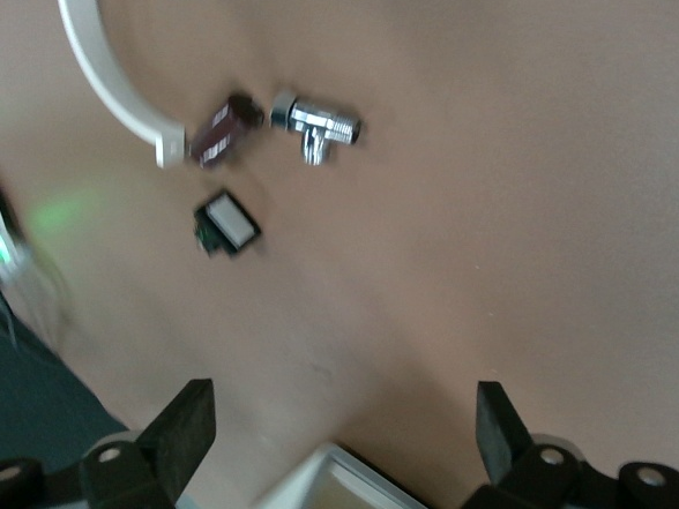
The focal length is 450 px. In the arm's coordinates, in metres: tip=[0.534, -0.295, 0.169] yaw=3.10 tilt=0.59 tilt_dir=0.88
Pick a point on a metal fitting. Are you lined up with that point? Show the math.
Metal fitting: at (314, 128)
Where the gripper would land: (452, 204)
Offset right in the picture ≈ -0.089 m
Offset up in the picture ≈ 0.049 m
Picture right, in the arm's axes = (cos(yaw), sin(yaw)) = (cos(3.10), sin(3.10)) = (-0.999, 0.042)
Picture up, in the arm's axes = (-sin(yaw), cos(yaw)) = (-0.042, -0.999)
Move = offset right · picture right + offset up · picture up = -0.089 · (-0.999, 0.042) + 0.049 · (-0.042, -0.999) = (0.087, -0.053) m
Target = tip + move = (0.534, -0.295) + (0.087, -0.053) = (0.621, -0.348) m
Distance to move = √(0.087² + (-0.053)²) = 0.102 m
Lined up (within 0.02 m)? 0.102 ≥ 0.02, so no
